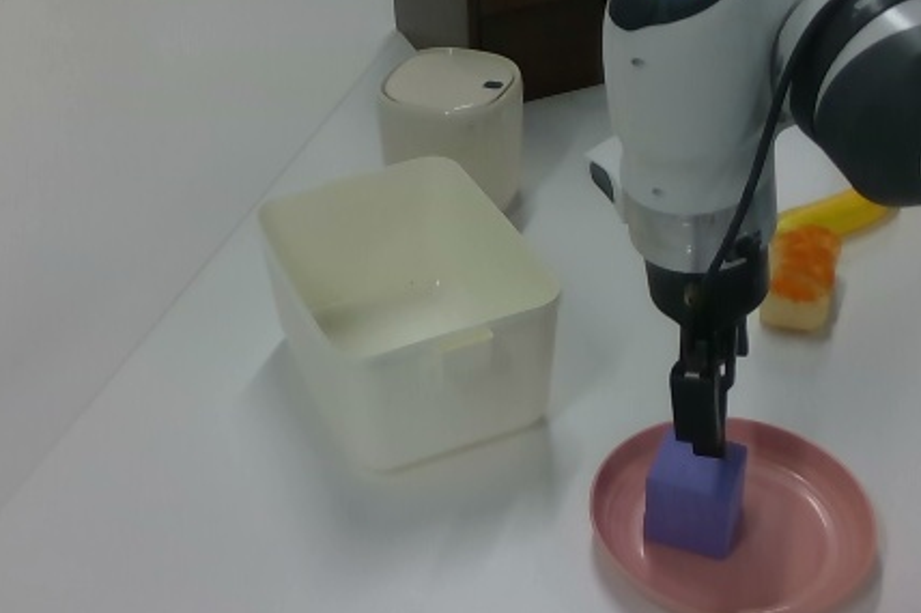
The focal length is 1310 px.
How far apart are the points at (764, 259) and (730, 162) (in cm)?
10.5
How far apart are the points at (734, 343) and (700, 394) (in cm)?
4.9
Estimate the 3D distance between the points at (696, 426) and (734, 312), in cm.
8.2
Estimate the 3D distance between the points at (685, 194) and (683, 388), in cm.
14.0
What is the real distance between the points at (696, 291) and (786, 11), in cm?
17.5
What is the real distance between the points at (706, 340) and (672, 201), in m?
0.121
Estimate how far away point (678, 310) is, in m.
0.798
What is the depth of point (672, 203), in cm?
72.5
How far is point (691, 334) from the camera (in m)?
0.808
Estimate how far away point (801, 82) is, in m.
0.681
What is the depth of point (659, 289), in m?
0.798
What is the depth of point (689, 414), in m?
0.810
